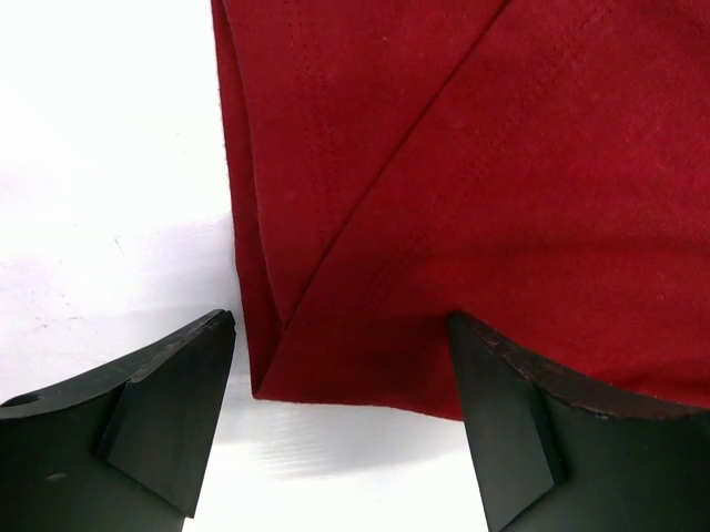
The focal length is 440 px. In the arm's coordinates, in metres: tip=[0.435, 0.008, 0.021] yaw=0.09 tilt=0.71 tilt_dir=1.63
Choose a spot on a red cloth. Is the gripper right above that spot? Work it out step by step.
Red cloth: pixel (496, 160)
Where the gripper would land: (341, 319)
Offset right in the picture ~ 0.050 m
Offset up in the picture ~ 0.053 m
Picture right, in the arm's axes = (cos(yaw), sin(yaw)) = (cos(0.09), sin(0.09)) = (0.996, 0.090)
Picture up, in the arm's axes = (-sin(yaw), cos(yaw)) = (-0.090, 0.996)
Move = offset right * picture right + offset up * picture up = 0.050 * (0.996, 0.090) + 0.053 * (-0.090, 0.996) = (0.045, 0.057) m
Goal = tip + move = (0.435, 0.008) + (0.045, 0.057) = (0.480, 0.065) m
Distance to move = sqrt(0.045**2 + 0.057**2) = 0.073 m
Lined up (within 0.02 m)? 0.073 >= 0.02, so no
